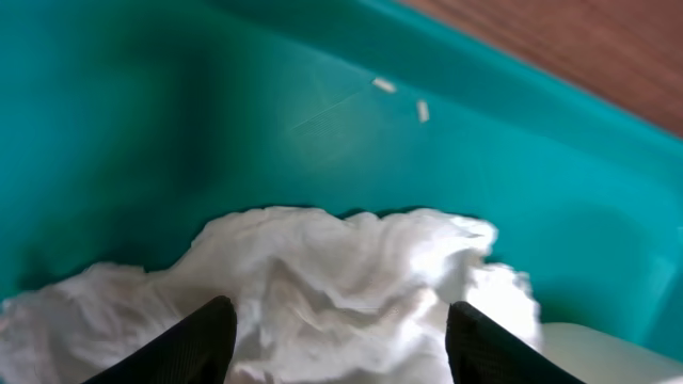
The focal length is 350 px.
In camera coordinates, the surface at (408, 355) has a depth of 4.4 inches.
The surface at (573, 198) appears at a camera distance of 5.4 inches.
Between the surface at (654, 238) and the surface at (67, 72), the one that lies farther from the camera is the surface at (654, 238).
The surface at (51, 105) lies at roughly 3.3 inches from the camera.
